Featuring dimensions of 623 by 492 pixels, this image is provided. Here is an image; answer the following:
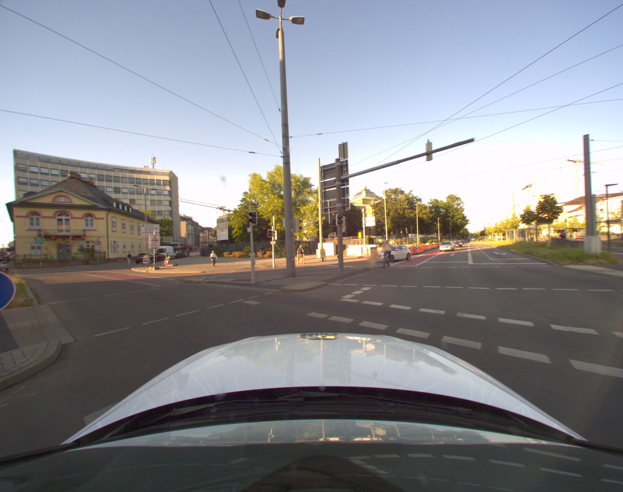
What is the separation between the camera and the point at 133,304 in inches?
281

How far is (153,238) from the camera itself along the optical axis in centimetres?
2162

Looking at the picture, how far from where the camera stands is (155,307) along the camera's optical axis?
6.54 meters

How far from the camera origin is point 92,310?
256 inches

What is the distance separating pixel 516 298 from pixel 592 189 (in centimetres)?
1811

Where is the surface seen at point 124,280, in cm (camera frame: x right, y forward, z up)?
(-1224, 1493, -226)

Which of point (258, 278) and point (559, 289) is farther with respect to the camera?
point (258, 278)

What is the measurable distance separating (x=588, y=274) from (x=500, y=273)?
2620 millimetres

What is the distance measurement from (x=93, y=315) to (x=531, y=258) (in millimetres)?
22210

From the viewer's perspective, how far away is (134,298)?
814 cm

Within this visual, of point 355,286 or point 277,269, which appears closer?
point 355,286

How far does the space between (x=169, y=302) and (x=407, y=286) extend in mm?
7738

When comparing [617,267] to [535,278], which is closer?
[535,278]

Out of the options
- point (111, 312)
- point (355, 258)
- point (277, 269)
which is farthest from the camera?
point (355, 258)

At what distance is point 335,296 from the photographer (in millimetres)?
6925

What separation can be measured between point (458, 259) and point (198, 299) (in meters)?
19.1

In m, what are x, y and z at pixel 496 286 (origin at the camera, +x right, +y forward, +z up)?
(5.77, 7.43, -1.33)

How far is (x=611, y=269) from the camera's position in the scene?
9.50 m

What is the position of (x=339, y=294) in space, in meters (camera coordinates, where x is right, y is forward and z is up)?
(0.71, 7.14, -1.52)

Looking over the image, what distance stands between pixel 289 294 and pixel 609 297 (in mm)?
8120

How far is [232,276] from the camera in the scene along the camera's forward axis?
564 inches

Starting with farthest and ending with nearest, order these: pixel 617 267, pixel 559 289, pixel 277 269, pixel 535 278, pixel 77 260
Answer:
pixel 77 260, pixel 277 269, pixel 617 267, pixel 535 278, pixel 559 289

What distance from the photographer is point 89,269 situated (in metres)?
27.7
